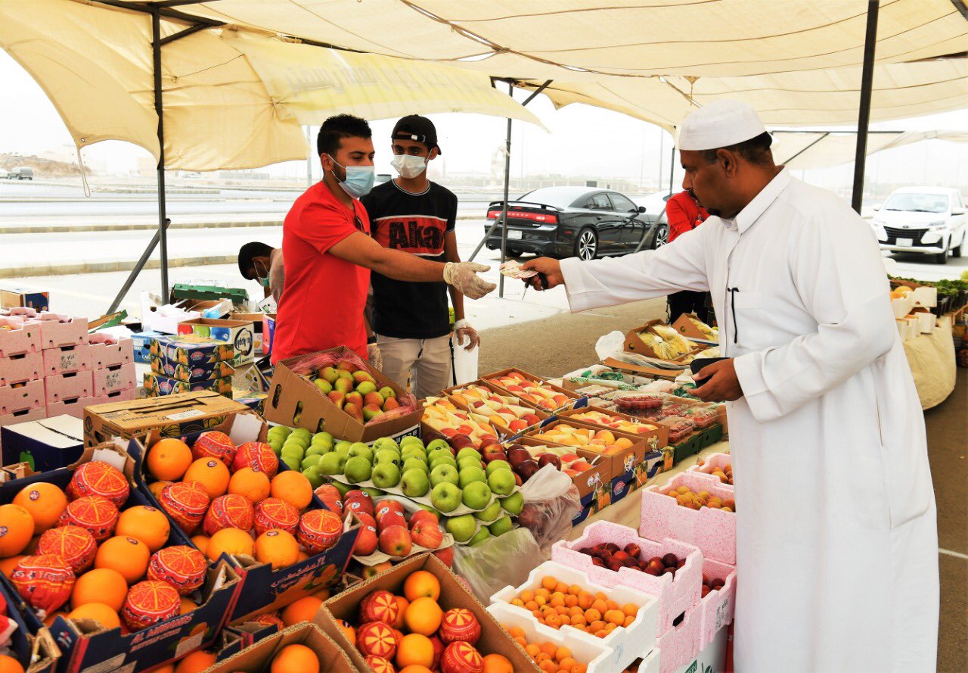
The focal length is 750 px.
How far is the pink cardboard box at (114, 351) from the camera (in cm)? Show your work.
Edges: (89, 351), (133, 351)
True span ≈ 26.1 cm
Span in pixels = 133 - 89 = 44 px
Depth = focal length × true span / span in pixels = 750 × 26.1 / 44 = 444.9 cm
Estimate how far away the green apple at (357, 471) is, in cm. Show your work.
Edges: (343, 469), (372, 469)
True span ≈ 9.1 cm
Span in pixels = 372 - 343 = 29 px
Depth = focal length × true span / span in pixels = 750 × 9.1 / 29 = 235.3 cm
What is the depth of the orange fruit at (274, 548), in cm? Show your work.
Edges: (254, 548), (299, 548)
True span ≈ 10.1 cm
Span in pixels = 299 - 254 = 45 px
Depth = focal length × true span / span in pixels = 750 × 10.1 / 45 = 168.3 cm
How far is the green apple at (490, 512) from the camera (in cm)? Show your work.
Edges: (476, 517), (500, 503)
True span ≈ 8.6 cm
Span in pixels = √((500 - 476)² + (517 - 503)²) = 28 px
Depth = focal length × true span / span in pixels = 750 × 8.6 / 28 = 230.4 cm
